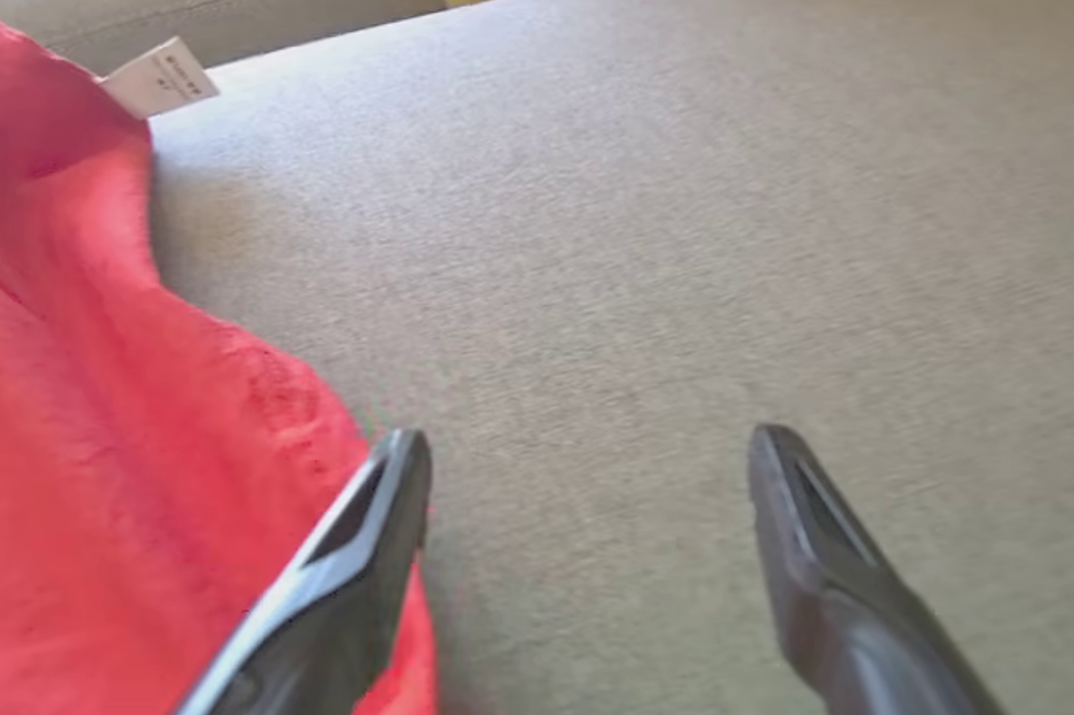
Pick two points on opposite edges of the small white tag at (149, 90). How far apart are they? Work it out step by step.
True span ≈ 3.0 cm
Opposite edges: (121, 106), (199, 63)
Apparent span = √((199 - 121)² + (106 - 63)²) = 89 px
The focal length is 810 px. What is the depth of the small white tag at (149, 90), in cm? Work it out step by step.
Distance from the camera = focal length × true span / apparent span = 810 × 3.0 / 89 = 27.3 cm
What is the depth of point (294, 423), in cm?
17.8
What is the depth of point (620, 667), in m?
0.156
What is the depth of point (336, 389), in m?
0.204
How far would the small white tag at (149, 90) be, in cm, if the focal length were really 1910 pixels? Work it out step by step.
Distance from the camera = focal length × true span / apparent span = 1910 × 3.0 / 89 = 64.4 cm
